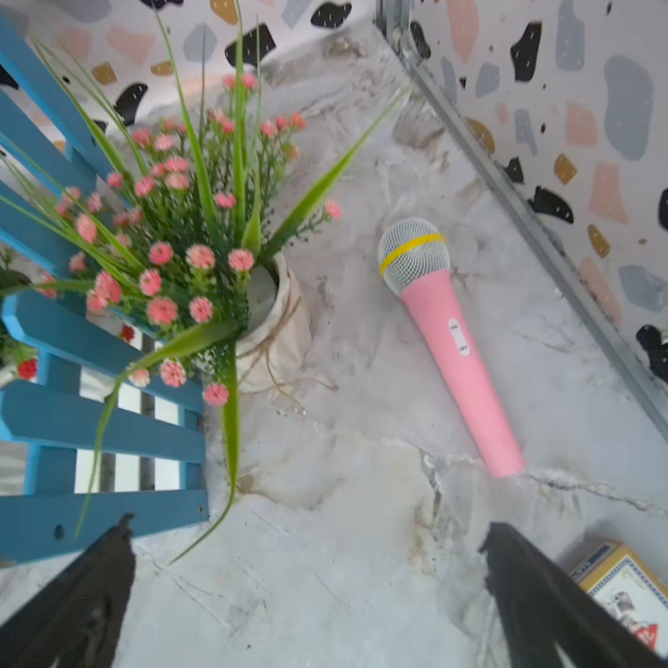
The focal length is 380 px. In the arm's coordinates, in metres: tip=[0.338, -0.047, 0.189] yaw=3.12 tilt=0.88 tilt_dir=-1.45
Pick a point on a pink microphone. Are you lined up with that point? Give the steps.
Pink microphone: pixel (413, 251)
Where the gripper would land, going straight down: (356, 517)
Offset right in the image ≈ 0.049 m
Offset up in the image ≈ 0.159 m
Image right, in the arm's axes = (cos(yaw), sin(yaw)) = (cos(3.12), sin(3.12)) = (-1.000, 0.022)
Image up, in the arm's axes = (-sin(yaw), cos(yaw)) = (-0.022, -1.000)
Move = offset right * image right + offset up * image up = 0.049 * (-1.000, 0.022) + 0.159 * (-0.022, -1.000) = (-0.052, -0.158) m
Target = tip + move = (0.338, -0.047) + (-0.052, -0.158) = (0.286, -0.205) m
Length of the move = sqrt((-0.052)^2 + (-0.158)^2) = 0.166 m
Lined up (within 0.02 m)? 0.166 >= 0.02, so no
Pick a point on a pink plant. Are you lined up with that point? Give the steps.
Pink plant: pixel (161, 307)
Where the gripper would land, going straight down: (356, 517)
Offset right in the image ≈ -0.060 m
Offset up in the image ≈ 0.071 m
Image right, in the arm's axes = (cos(yaw), sin(yaw)) = (cos(3.12), sin(3.12)) = (-1.000, 0.022)
Image up, in the arm's axes = (-sin(yaw), cos(yaw)) = (-0.022, -1.000)
Move = offset right * image right + offset up * image up = -0.060 * (-1.000, 0.022) + 0.071 * (-0.022, -1.000) = (0.058, -0.072) m
Target = tip + move = (0.338, -0.047) + (0.058, -0.072) = (0.396, -0.119) m
Length of the move = sqrt(0.058^2 + (-0.072)^2) = 0.092 m
Lined up (within 0.02 m)? 0.092 >= 0.02, so no
